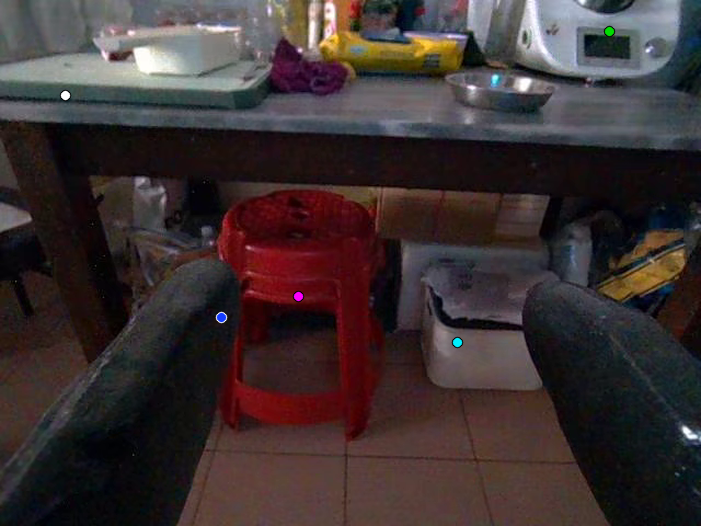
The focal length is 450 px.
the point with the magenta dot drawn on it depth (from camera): 79.1 cm
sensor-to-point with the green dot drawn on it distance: 84.4 cm
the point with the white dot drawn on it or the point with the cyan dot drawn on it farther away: the point with the cyan dot drawn on it
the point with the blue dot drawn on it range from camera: 8.6 cm
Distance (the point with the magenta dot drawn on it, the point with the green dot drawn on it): 77.8 cm
